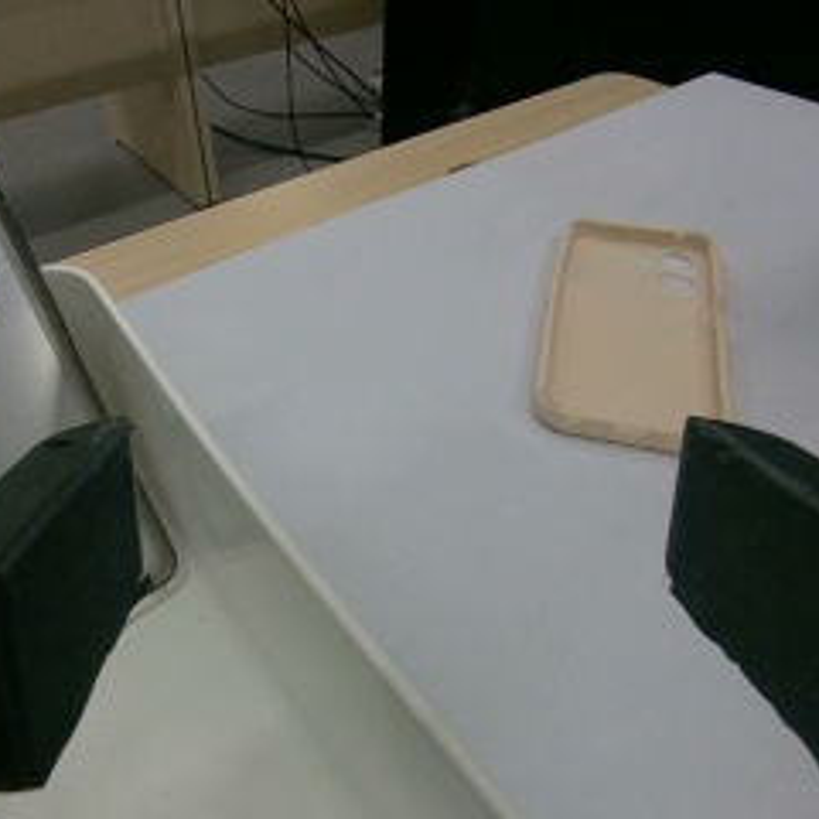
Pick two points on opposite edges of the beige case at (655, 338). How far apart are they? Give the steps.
Physical span: about 8.4 cm
Edge pixels: (547, 324), (723, 347)
Span in pixels = sqrt((723 - 547)^2 + (347 - 324)^2) = 177 px
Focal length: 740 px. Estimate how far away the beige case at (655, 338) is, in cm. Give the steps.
Depth = focal length * physical span / span in pixels = 740 * 8.4 / 177 = 35.1 cm
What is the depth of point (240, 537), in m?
0.19
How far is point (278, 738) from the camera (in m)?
0.23
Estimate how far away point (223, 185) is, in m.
1.89
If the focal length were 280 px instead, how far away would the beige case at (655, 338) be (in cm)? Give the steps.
Depth = focal length * physical span / span in pixels = 280 * 8.4 / 177 = 13.3 cm
